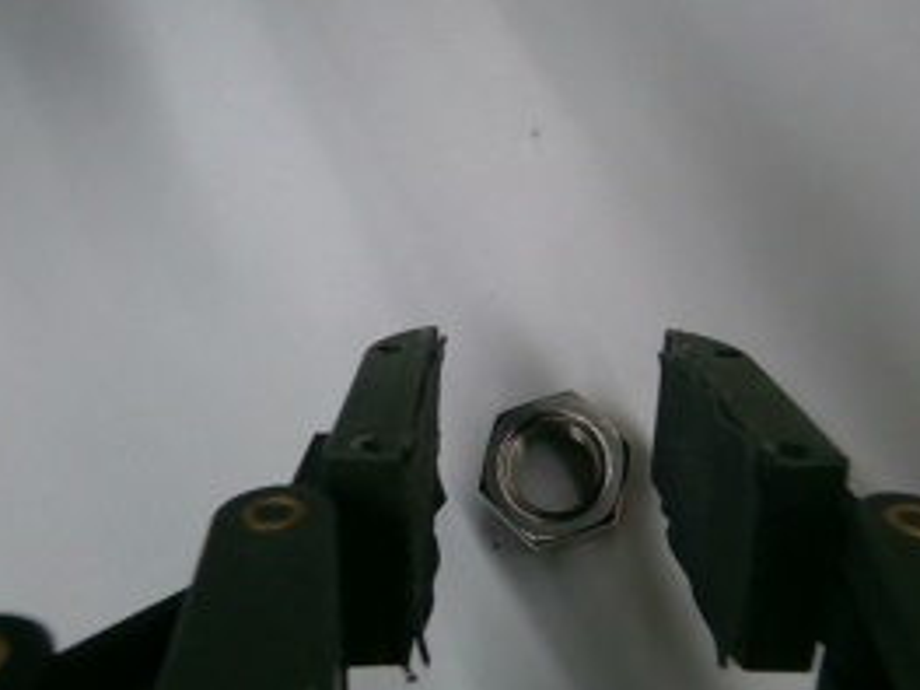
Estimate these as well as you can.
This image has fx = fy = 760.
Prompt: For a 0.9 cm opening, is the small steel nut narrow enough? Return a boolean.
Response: false

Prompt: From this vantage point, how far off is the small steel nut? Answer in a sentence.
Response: Relative to the camera, the small steel nut sits at a depth of 11.2 cm.

